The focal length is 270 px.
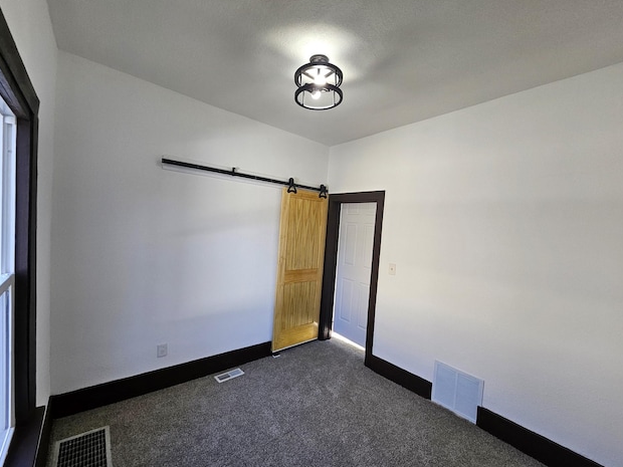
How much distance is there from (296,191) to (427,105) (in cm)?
164

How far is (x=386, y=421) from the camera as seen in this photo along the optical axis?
2.16m

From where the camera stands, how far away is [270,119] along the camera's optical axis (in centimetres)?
286

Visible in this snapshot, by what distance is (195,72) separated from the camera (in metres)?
2.05

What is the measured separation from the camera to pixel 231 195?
9.09 ft

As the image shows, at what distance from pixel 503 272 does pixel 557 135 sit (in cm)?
105

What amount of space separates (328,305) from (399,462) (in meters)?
2.04

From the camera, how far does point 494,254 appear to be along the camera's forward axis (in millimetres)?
2124

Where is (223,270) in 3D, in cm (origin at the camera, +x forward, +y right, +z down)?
(277, -90, 38)

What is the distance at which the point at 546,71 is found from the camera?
1754 millimetres

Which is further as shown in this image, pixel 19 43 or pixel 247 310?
pixel 247 310

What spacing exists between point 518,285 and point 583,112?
125cm

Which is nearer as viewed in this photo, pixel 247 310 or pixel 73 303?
pixel 73 303

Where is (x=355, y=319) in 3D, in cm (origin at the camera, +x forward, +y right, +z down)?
(366, 60, 118)

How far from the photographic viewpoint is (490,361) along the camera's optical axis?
2119mm

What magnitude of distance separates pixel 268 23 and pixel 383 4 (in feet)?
2.03

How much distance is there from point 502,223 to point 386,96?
1.38 m

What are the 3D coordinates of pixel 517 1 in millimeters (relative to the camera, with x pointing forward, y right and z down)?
(1245, 971, -1092)

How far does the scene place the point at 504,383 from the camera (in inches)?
80.5

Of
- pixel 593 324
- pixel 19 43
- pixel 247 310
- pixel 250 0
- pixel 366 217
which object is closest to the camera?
pixel 19 43

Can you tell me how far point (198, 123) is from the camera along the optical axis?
2526 mm

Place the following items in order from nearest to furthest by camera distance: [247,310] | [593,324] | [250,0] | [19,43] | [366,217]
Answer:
1. [19,43]
2. [250,0]
3. [593,324]
4. [247,310]
5. [366,217]

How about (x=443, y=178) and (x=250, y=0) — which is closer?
(x=250, y=0)
